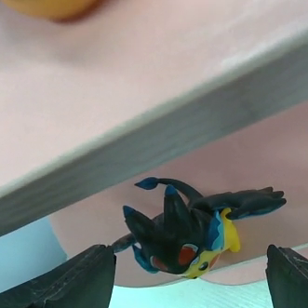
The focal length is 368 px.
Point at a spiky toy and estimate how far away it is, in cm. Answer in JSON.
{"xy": [189, 235], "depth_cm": 15.4}
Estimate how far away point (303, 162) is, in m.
0.191
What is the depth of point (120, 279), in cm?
23.0
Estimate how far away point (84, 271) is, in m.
0.117
